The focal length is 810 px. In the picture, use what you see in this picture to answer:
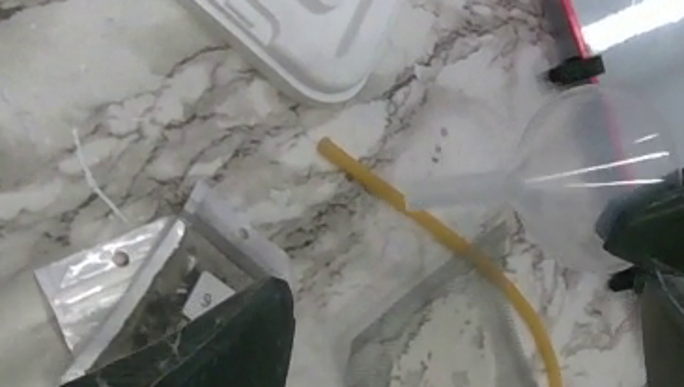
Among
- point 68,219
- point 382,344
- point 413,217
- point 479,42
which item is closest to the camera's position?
point 68,219

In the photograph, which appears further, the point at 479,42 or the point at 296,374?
the point at 479,42

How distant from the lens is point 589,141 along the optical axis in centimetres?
24.9

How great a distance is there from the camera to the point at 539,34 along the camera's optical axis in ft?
1.76

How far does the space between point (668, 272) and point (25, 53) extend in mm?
238

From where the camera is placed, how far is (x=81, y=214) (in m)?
0.32

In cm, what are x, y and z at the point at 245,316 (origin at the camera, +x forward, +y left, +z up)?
(12.6, 1.4, -1.8)

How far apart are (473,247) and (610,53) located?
18.0 cm

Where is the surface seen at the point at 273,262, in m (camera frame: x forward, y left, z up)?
(0.364, 0.028, -0.030)

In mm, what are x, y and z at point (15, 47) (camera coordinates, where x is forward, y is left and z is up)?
(314, 112, 52)

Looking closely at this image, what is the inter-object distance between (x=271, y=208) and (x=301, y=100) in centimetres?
5.3

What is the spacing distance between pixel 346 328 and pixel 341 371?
0.066ft

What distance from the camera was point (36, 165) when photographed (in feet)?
1.02

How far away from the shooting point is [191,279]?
33.1cm

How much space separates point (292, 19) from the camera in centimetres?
37.6

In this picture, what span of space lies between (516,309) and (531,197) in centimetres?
23.8

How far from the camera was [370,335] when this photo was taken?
0.40m

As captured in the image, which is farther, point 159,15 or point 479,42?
point 479,42

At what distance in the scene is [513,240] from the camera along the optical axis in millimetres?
484

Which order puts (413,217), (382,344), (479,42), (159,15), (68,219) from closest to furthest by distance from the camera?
(68,219)
(159,15)
(382,344)
(413,217)
(479,42)

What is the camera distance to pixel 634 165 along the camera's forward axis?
0.24 m

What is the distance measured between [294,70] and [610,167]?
0.17m

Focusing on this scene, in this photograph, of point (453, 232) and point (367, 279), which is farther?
point (453, 232)
